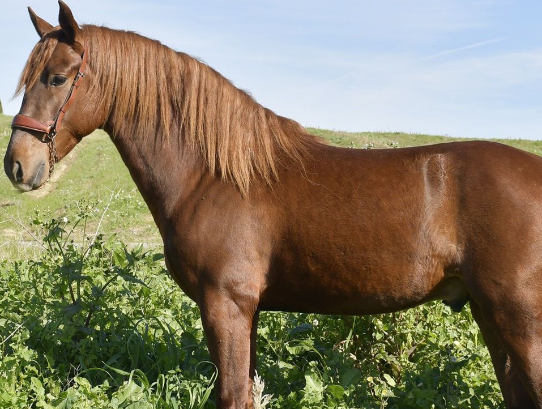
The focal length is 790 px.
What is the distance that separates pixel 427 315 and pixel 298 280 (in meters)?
1.41

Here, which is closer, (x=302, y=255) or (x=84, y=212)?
(x=302, y=255)

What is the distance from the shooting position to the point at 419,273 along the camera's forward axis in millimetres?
4007

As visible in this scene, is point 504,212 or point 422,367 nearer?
point 504,212

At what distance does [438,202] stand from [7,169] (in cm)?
230

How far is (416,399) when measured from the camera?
4.59 m

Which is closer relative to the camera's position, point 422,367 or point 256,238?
point 256,238

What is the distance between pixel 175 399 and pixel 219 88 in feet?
5.66

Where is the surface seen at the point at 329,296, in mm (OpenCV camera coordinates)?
(306, 484, 4147)

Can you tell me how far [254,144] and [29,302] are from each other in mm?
2008

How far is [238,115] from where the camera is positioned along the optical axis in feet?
14.5

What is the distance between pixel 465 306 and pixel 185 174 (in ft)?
7.98

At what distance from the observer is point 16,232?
15711 mm

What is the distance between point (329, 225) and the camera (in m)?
4.09

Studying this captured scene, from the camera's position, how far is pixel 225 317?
4.02m

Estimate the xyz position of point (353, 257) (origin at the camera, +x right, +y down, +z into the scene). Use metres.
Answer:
(0.42, 0.27, 4.04)

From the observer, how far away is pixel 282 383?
4887mm

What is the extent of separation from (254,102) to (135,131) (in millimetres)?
689

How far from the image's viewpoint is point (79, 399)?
3.71 m

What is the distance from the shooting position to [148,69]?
4501 millimetres

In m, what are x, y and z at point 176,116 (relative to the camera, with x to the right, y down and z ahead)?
(-0.52, -0.48, 4.47)
